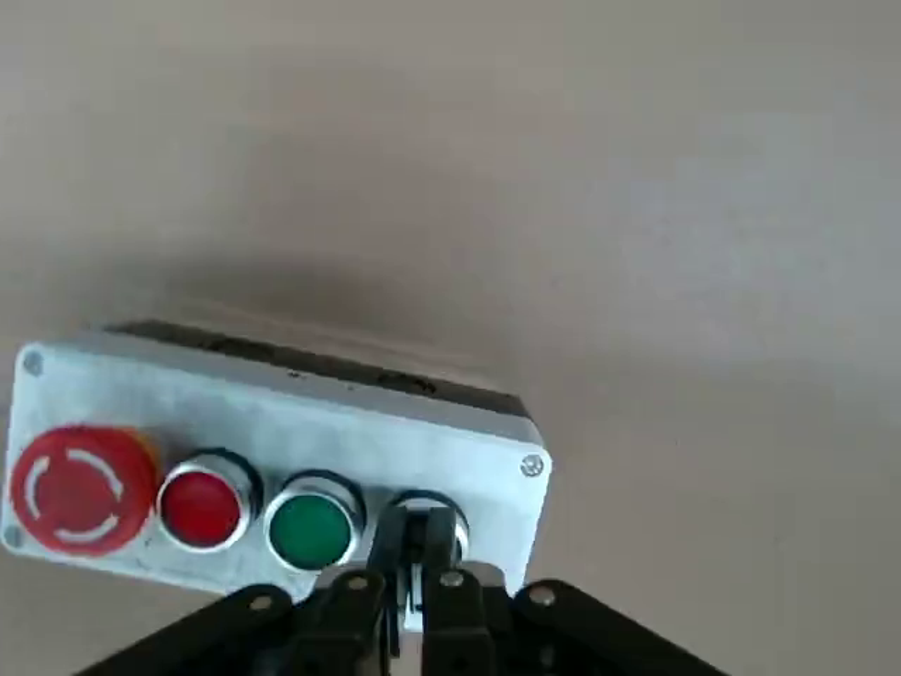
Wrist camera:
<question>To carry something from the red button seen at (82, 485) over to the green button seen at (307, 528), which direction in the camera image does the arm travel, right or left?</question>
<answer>Right</answer>
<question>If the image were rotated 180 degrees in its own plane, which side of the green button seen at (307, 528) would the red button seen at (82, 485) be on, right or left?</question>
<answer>Right</answer>
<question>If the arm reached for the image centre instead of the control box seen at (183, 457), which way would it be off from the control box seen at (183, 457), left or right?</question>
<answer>Right</answer>
